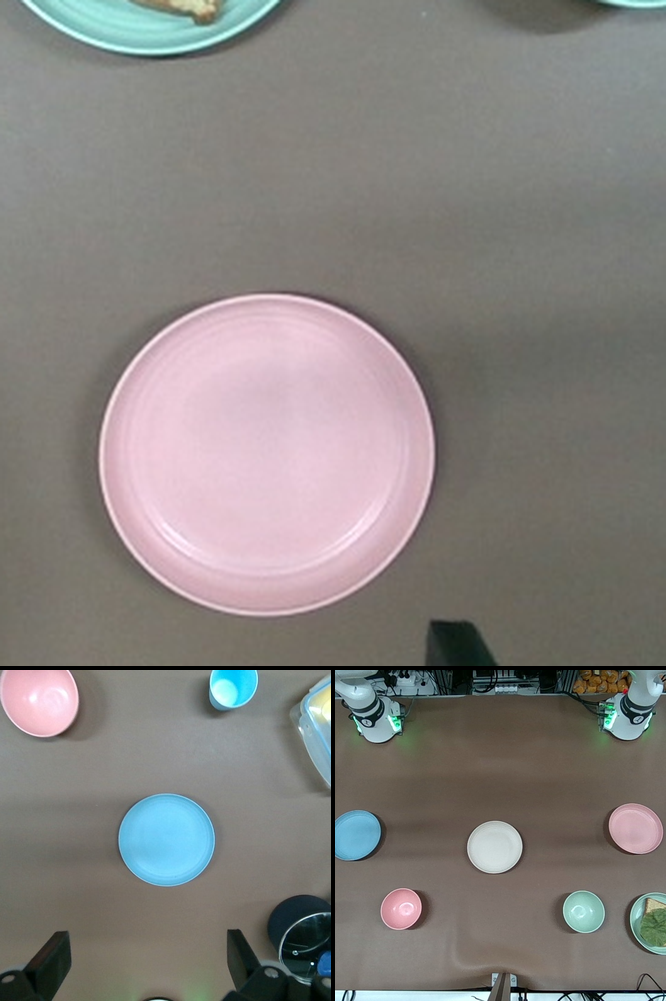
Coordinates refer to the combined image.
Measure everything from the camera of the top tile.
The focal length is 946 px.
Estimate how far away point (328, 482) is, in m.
0.582
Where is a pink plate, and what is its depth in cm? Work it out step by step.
Location: (266, 455)
Opposite edges: (98, 455), (433, 455)
Span in the image = 433 - 98 = 335 px
Actual span ≈ 20.2 cm
Distance = focal length · actual span / span in the image = 946 · 20.2 / 335 = 57.0 cm
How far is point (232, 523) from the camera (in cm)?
58.5
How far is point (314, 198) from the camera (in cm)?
55.6
